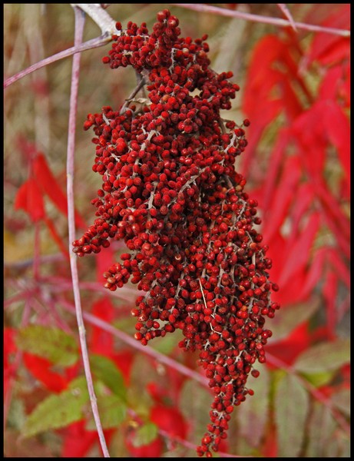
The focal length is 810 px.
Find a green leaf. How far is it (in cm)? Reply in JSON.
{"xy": [290, 415], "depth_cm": 45.0}
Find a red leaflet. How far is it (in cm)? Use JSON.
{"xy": [339, 135], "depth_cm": 45.4}
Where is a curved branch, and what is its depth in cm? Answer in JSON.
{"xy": [259, 18], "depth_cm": 37.7}
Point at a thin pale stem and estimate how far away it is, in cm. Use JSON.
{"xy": [73, 225], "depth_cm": 32.9}
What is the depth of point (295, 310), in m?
0.518
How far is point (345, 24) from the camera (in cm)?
49.1
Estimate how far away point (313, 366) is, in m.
0.473
